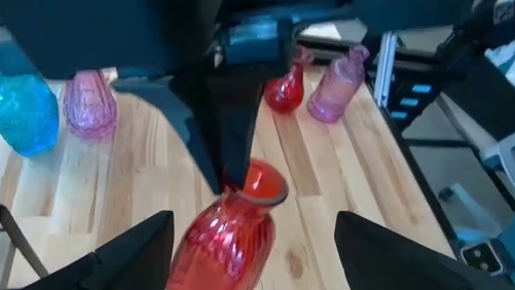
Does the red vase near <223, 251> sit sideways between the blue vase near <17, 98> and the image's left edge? no
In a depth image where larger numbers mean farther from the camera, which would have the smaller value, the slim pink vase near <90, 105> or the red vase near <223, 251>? the red vase
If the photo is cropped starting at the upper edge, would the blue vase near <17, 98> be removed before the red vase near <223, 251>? yes
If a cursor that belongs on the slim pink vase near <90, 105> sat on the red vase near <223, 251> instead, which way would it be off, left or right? right
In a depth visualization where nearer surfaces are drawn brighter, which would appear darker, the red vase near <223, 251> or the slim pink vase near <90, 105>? the slim pink vase
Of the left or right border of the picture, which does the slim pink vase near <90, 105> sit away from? right
